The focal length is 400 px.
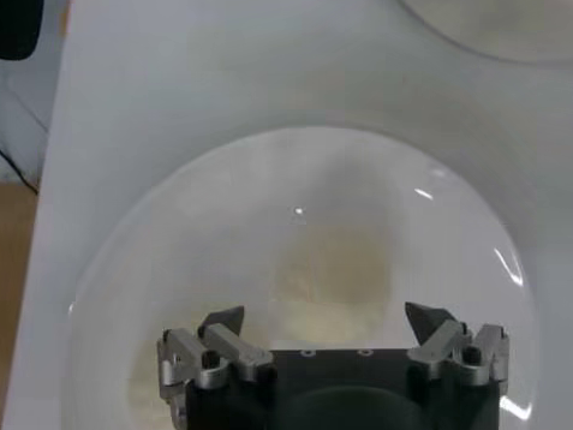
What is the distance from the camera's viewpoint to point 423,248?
10.60 inches

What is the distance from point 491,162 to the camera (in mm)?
288

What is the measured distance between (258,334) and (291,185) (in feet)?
0.329

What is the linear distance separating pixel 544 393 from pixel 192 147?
326mm

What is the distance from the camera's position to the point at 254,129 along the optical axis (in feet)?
0.870

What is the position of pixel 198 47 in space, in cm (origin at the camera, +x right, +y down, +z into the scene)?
(-5.6, -10.8, 26.0)

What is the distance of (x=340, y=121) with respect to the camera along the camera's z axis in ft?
0.893

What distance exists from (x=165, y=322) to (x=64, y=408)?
0.081 m

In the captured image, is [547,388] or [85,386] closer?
[85,386]

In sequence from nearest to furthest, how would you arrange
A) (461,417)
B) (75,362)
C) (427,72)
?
1. (461,417)
2. (75,362)
3. (427,72)

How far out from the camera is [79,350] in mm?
248

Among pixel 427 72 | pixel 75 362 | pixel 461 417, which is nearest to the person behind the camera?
pixel 461 417

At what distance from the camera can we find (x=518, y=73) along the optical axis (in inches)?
11.40

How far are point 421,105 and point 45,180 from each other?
0.835 feet

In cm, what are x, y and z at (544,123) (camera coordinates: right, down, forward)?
(19.9, -7.1, 29.3)

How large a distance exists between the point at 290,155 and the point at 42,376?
0.209 metres

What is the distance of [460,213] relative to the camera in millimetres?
262

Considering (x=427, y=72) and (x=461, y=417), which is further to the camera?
(x=427, y=72)

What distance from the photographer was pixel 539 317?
0.969 feet

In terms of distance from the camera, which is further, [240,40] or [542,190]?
[542,190]

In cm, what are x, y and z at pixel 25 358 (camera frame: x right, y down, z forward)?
(-16.2, 9.0, 25.3)

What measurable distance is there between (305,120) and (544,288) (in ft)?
0.744

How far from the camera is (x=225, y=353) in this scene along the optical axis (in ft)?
0.518
